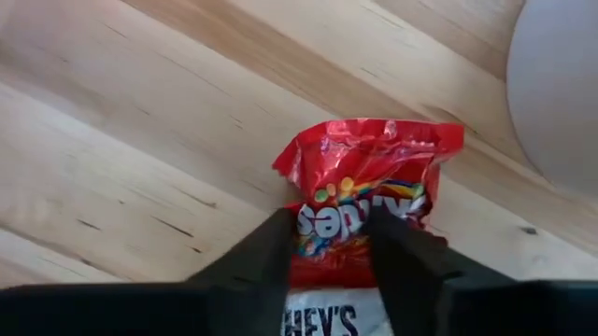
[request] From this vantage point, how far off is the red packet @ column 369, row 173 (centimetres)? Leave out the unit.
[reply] 10
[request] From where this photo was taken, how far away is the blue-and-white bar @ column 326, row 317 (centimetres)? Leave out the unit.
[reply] 10
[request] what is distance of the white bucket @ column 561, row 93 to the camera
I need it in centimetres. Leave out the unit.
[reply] 9
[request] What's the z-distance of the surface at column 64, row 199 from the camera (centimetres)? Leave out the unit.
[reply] 11
